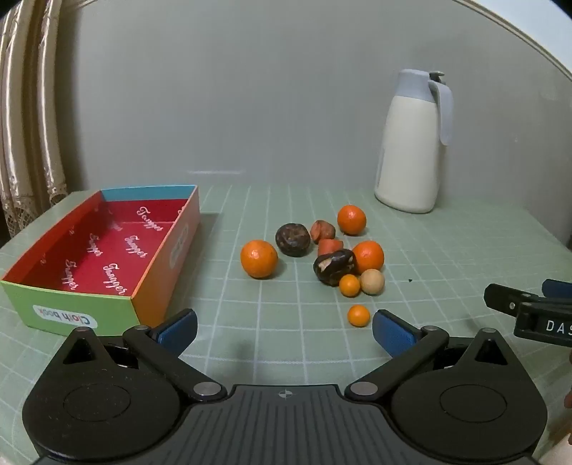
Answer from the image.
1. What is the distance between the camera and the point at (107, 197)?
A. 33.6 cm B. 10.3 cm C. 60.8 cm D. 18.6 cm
A
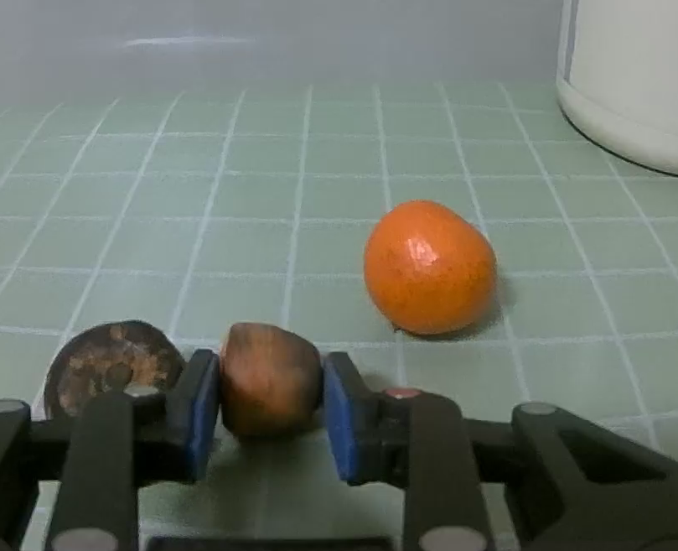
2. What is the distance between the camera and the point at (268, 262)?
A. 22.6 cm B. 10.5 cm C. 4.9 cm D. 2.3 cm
A
